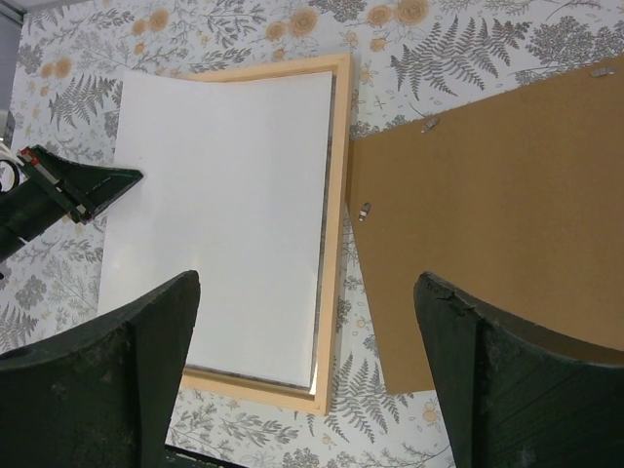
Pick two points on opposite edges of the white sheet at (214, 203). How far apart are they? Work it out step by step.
True span ≈ 40.0 cm
Opposite edges: (203, 365), (223, 83)
Span in the image = √((223 - 203)² + (365 - 83)²) = 283 px
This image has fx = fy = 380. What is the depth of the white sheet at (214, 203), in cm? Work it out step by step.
Depth = focal length × true span / span in the image = 380 × 40.0 / 283 = 53.7 cm
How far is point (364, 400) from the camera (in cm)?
43.8
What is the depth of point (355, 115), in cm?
48.4
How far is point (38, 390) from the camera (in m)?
0.062
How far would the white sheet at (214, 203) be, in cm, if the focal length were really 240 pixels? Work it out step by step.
Depth = focal length × true span / span in the image = 240 × 40.0 / 283 = 33.9 cm
